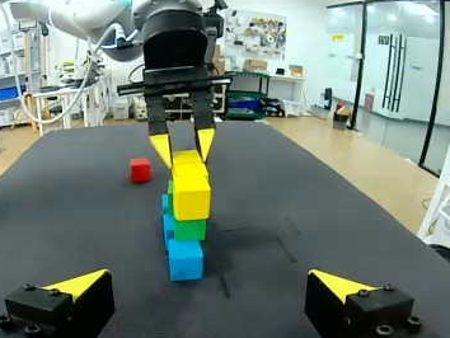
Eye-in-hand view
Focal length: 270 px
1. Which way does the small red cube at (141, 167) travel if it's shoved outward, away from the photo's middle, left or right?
Left
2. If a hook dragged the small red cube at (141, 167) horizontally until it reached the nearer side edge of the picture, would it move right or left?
Left
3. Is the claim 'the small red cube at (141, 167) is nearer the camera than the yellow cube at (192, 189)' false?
Yes
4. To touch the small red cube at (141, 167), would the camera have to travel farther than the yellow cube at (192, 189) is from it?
Yes
